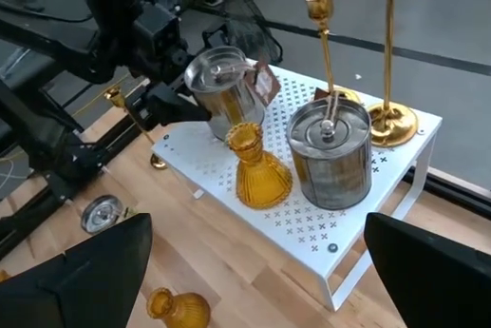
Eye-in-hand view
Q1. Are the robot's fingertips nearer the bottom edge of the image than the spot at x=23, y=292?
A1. No.

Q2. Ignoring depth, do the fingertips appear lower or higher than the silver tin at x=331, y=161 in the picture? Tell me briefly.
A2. The fingertips are lower in the picture.

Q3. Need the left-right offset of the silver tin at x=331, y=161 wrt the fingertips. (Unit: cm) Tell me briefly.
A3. Just about 7.3 cm to the right.

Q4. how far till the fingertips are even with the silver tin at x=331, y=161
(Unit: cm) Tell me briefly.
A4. About 15.7 cm.

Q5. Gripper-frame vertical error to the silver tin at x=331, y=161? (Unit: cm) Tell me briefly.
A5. Move 2.9 cm down.

